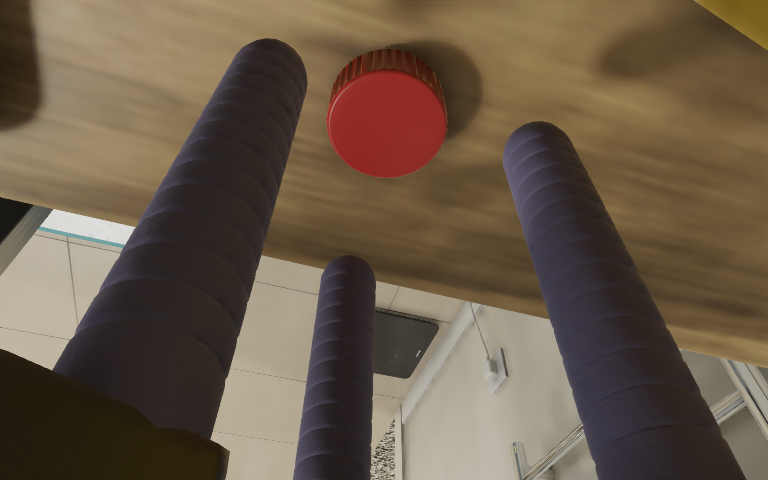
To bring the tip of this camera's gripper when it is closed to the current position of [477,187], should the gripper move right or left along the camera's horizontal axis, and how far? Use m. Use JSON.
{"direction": "right", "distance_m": 0.033}

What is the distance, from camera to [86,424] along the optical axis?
42 millimetres

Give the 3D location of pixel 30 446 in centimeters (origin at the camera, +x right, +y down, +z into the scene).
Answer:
(-2.6, 1.5, 3.8)

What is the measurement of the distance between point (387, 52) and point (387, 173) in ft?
0.118

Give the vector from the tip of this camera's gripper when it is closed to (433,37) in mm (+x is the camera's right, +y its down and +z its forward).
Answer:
(14, -39, 10)

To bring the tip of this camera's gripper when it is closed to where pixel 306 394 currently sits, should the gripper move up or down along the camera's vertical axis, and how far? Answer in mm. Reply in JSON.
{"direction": "down", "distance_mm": 57}

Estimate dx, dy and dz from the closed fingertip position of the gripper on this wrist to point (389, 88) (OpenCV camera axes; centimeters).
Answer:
(0.1, -2.2, 0.4)

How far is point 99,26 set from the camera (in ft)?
0.486

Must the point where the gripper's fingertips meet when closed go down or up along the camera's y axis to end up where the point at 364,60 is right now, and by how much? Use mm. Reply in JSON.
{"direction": "up", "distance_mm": 31}

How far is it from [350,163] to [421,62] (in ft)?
0.121

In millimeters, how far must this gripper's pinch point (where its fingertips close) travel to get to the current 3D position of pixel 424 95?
24

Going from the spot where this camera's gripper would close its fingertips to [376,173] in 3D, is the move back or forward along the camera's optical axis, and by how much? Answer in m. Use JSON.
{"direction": "forward", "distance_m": 0.022}

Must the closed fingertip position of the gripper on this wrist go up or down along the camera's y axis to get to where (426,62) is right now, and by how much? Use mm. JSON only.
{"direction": "up", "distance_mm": 33}

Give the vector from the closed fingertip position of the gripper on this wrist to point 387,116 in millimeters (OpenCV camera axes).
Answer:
(0, -16, 9)

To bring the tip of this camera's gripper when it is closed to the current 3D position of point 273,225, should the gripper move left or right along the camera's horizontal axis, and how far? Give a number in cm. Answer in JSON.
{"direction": "left", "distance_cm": 4.3}

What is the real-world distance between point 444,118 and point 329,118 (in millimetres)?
34

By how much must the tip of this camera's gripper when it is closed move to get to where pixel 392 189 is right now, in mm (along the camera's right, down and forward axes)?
(2, 2, 46)

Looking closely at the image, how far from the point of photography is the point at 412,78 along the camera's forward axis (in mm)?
141

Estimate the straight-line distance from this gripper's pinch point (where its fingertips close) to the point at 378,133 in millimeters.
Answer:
18

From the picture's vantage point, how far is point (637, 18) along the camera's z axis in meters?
0.146
